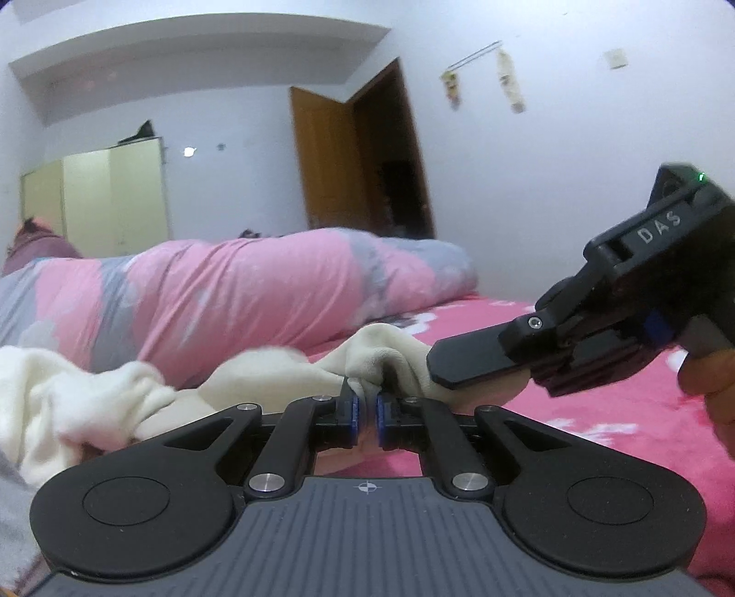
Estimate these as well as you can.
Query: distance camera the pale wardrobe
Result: 161 centimetres.
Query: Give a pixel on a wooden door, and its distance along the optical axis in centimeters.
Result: x=363, y=156, 286 centimetres
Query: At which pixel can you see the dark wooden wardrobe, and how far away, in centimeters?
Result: Not found.
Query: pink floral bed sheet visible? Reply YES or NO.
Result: YES.
